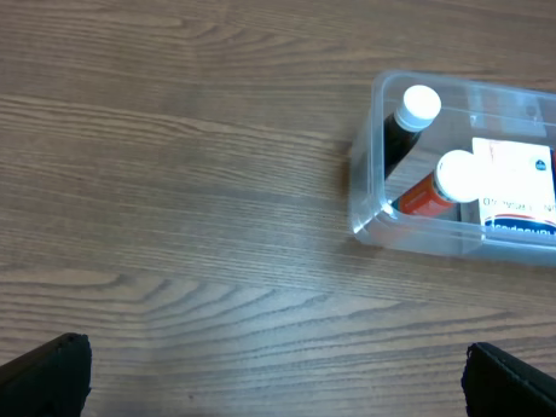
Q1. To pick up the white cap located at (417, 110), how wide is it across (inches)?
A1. 1.0 inches

